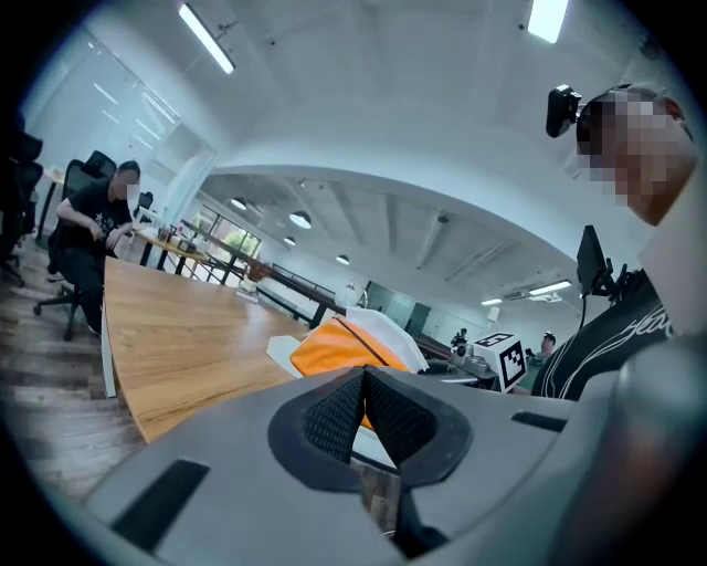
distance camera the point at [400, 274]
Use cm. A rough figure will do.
662 cm.
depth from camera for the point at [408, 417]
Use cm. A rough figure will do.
7 cm from the camera.
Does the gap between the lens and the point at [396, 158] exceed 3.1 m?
No.
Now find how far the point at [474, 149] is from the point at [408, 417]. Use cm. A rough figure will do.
Straight line: 229 cm.
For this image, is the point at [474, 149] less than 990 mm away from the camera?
No.
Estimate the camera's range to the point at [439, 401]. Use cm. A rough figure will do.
The camera is 6 cm from the point at [439, 401].
